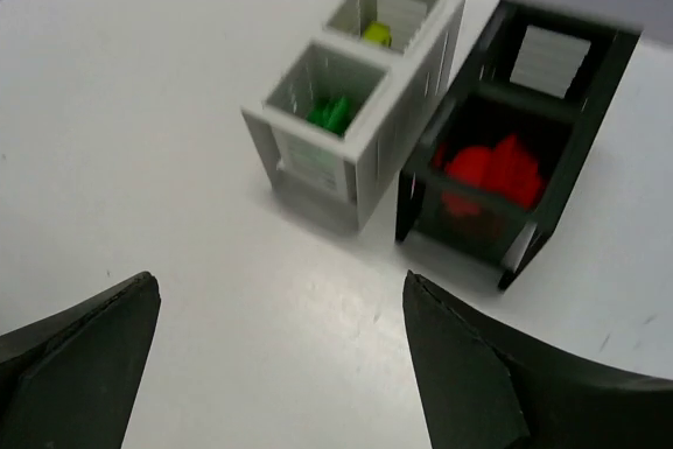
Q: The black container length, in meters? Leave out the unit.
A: 0.202
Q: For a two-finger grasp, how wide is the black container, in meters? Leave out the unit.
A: 0.104
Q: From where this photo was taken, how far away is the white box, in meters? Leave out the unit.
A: 0.354
